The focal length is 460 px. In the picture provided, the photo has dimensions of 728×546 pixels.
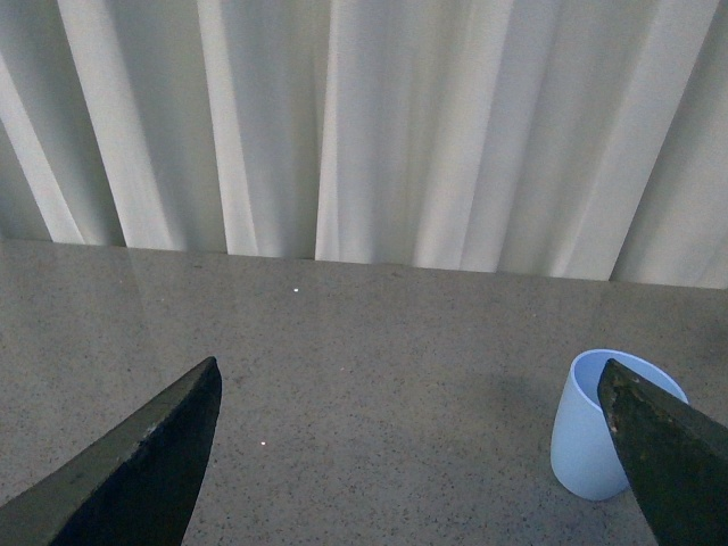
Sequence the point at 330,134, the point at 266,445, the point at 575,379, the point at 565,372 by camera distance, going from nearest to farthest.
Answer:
1. the point at 575,379
2. the point at 266,445
3. the point at 565,372
4. the point at 330,134

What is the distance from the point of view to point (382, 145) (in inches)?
22.98

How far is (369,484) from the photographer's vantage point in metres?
0.37

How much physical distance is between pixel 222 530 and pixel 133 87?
1.627 ft

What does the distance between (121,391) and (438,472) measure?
0.31 m

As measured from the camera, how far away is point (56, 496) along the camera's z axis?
61 mm

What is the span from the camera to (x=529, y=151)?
0.57 meters

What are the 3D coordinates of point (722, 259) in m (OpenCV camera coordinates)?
(0.491, -0.027, 0.614)

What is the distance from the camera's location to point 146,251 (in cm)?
68.6

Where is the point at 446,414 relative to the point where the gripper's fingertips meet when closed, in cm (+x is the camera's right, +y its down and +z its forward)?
(7.0, 10.7, 33.0)

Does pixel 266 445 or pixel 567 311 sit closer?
pixel 266 445

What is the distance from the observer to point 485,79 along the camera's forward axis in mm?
495

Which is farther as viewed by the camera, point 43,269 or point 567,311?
point 43,269

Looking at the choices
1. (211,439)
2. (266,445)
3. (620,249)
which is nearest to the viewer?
(211,439)

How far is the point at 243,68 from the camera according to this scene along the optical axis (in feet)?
1.69

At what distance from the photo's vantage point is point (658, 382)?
0.33 m

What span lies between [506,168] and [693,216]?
0.25 metres

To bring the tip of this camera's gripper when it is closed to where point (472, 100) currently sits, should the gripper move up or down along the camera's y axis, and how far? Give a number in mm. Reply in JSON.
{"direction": "up", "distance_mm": 224}

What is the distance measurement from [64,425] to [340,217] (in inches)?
15.32

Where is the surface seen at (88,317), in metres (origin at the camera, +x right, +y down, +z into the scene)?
(-0.332, 0.046, 0.543)

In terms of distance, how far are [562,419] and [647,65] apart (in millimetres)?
391

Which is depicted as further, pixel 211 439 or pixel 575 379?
pixel 575 379

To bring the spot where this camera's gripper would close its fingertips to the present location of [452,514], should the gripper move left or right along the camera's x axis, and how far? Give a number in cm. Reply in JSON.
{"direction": "right", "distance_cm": 5.9}

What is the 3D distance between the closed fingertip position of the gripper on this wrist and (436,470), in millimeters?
315

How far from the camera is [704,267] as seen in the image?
62.0cm

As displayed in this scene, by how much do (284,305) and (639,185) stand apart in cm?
47.0

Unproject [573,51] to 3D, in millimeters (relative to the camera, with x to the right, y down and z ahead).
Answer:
(237, -256, 506)
